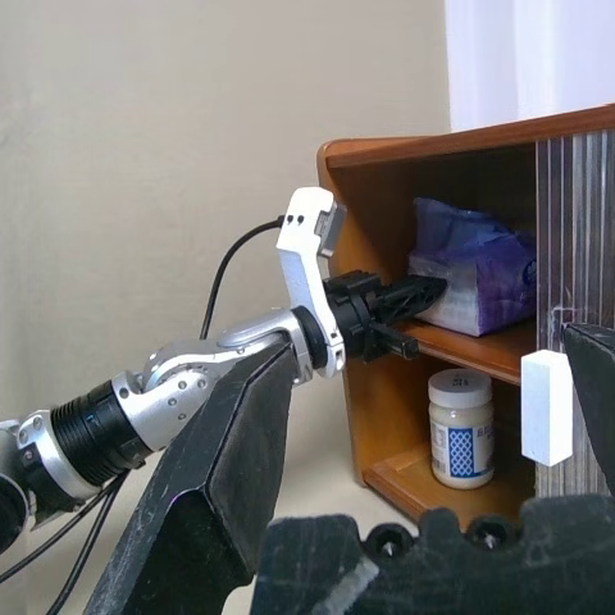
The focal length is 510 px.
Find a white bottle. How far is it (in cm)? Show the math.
Pixel: (461, 410)
Edge pixels: (430, 430), (492, 427)
Size in the image = √((492 - 430)² + (430 - 427)²) = 62 px
Physical size ≈ 5.0 cm
Depth = focal length · physical size / size in the image = 510 · 5.0 / 62 = 41.1 cm
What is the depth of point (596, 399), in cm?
9.2
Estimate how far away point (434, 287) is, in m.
0.40
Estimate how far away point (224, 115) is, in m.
0.74
